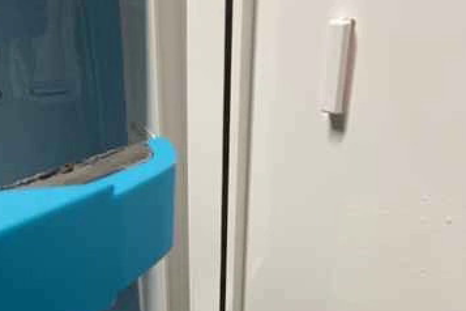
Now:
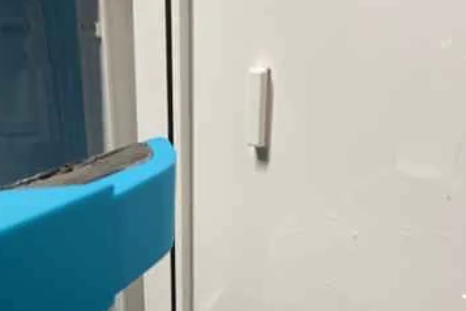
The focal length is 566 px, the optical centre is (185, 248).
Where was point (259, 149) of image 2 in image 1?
[333, 116]
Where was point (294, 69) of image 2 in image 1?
[385, 20]
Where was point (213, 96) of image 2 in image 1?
[280, 52]
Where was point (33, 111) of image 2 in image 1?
[65, 68]
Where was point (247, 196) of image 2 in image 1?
[316, 169]
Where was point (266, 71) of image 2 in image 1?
[350, 23]
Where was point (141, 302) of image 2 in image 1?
[185, 280]
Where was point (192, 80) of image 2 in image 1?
[255, 33]
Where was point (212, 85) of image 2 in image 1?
[279, 39]
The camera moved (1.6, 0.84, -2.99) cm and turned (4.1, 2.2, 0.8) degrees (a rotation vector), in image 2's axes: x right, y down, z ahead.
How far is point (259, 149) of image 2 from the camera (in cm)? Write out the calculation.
In image 1: (333, 116)
Lens distortion: small
With the camera's turn undone = (333, 116) rotated by (-4.1, -2.2, -0.8) degrees = (307, 157)
Shift in x = 307 - 259 = 48 px
Pixels from centre = 307 - 185 = 122 px
Depth = (focal length · move right - pixels from centre · move ahead) / shift = (566 · 1.6 - 122 · (-2.99)) / 48 = (905.6 - (-364.78)) / 48 = 1270.38 / 48 = 26.5 cm
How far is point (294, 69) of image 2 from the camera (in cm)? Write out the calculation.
In image 1: (385, 20)
Lens distortion: small
With the camera's turn undone = (385, 20) rotated by (-4.1, -2.2, -0.8) degrees = (353, 66)
Shift in x = 353 - 294 = 59 px
Pixels from centre = 353 - 185 = 168 px
Depth = (focal length · move right - pixels from centre · move ahead) / shift = (566 · 1.6 - 168 · (-2.99)) / 59 = (905.6 - (-502.32)) / 59 = 1407.92 / 59 = 23.9 cm
